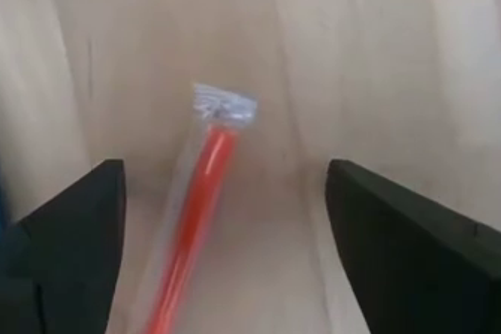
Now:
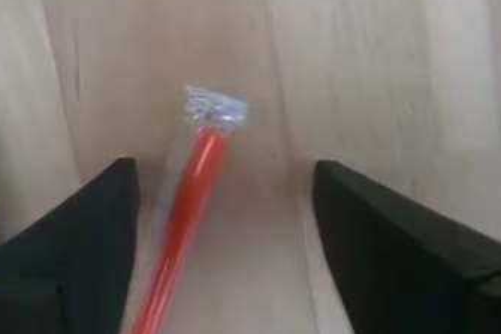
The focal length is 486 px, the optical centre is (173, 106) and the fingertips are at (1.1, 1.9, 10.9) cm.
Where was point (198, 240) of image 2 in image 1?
[209, 238]
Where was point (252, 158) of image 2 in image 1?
[267, 157]
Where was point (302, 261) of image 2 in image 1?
[314, 258]
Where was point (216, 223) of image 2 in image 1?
[227, 221]
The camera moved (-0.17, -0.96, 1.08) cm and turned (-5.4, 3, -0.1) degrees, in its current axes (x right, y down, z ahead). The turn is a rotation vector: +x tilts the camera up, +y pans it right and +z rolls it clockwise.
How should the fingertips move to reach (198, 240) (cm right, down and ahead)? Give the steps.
Match in image 1: (209, 238)
Lens distortion: small
With the camera's turn undone = (209, 238) rotated by (5.4, -3, 0.1) degrees = (183, 190)
Parallax in y = 190 − 240 = -50 px
Pixels from centre = 190 − 106 = 84 px
Depth = (focal length × move down − pixels from centre × move ahead) ÷ parallax = (486 × (-0.96) − 84 × 1.08) ÷ (-50) = (-466.56 − 90.72) ÷ (-50) = -557.28 ÷ (-50) = 11.1 cm
Right of the camera = (x − centre x) × depth ÷ focal length = (198 − 173) × 11.1 ÷ 486 = 0.6 cm
Down from the camera = (y − centre y) × depth ÷ focal length = (240 − 106) × 11.1 ÷ 486 = 3.1 cm
Offset = (right, down, depth) − fingertips = (0.6, 3.1, 11.1) − (1.1, 1.9, 10.9) = (-0.5, 1.2, 0.2) cm
Would the fingertips close on that exact spot? maybe
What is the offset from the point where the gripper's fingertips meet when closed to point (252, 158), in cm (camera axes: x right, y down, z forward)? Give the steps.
Match in image 1: (267, 157)
Lens distortion: small
With the camera's turn undone = (267, 157) rotated by (5.4, -3, 0.1) degrees = (240, 111)
Parallax in y = 111 − 158 = -47 px
Pixels from centre = 111 − 106 = 5 px
Depth = (focal length × move down − pixels from centre × move ahead) ÷ parallax = (486 × (-0.96) − 5 × 1.08) ÷ (-47) = (-466.56 − 5.4) ÷ (-47) = -471.96 ÷ (-47) = 10.0 cm
Right of the camera = (x − centre x) × depth ÷ focal length = (252 − 173) × 10.0 ÷ 486 = 1.6 cm
Down from the camera = (y − centre y) × depth ÷ focal length = (158 − 106) × 10.0 ÷ 486 = 1.1 cm
Offset = (right, down, depth) − fingertips = (1.6, 1.1, 10.0) − (1.1, 1.9, 10.9) = (0.5, -0.8, -0.9) cm
Would the fingertips close on that exact spot? maybe
